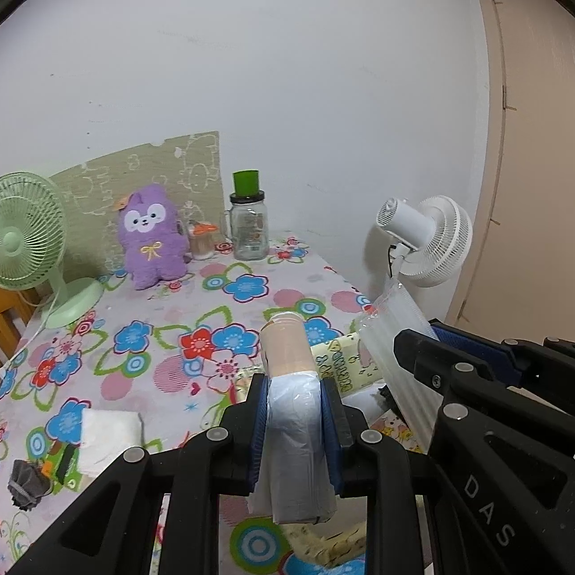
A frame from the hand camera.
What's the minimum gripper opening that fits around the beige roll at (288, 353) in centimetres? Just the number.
2.3
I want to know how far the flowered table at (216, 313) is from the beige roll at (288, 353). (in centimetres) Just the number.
33.5
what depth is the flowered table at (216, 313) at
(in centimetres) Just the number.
43.6
